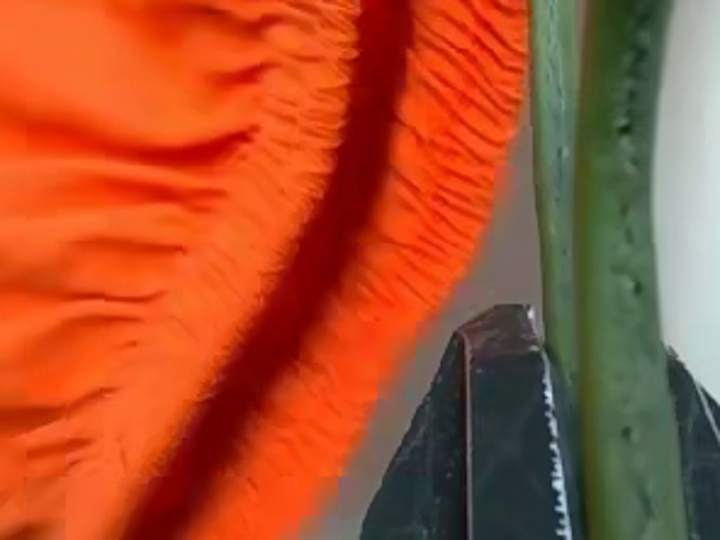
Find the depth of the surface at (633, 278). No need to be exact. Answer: 0.06 m
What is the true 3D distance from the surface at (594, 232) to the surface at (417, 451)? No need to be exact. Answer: 0.02 m
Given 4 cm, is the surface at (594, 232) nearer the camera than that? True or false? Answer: false
